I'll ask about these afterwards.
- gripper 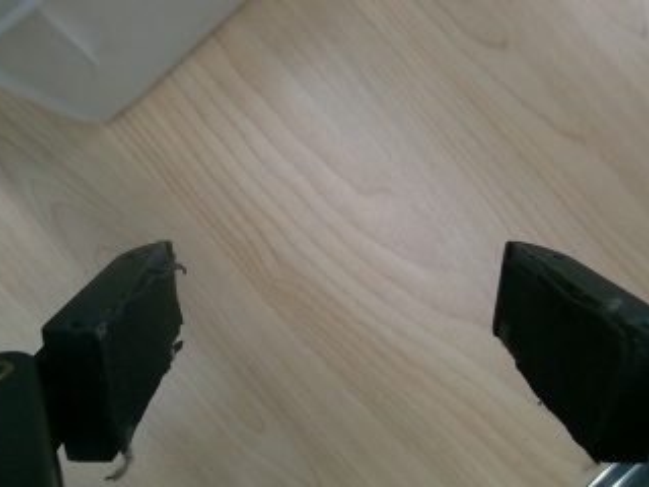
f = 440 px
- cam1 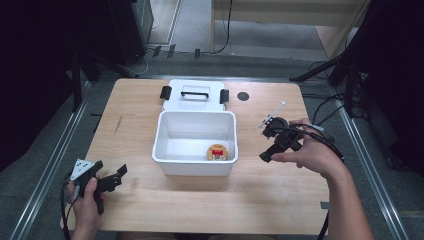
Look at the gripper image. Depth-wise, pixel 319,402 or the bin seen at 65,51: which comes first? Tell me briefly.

It looks like the bin seen at 65,51 is nearer.

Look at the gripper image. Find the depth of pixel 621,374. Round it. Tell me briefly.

0.07 m, roughly.

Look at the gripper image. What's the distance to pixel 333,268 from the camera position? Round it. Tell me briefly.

I'd estimate 0.22 m.

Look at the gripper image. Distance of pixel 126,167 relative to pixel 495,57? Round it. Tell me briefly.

Roughly 0.19 m in a straight line.

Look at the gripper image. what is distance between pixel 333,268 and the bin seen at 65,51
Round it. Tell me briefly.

I'd say 0.15 m.

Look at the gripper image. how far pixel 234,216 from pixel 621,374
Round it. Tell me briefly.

About 0.18 m apart.

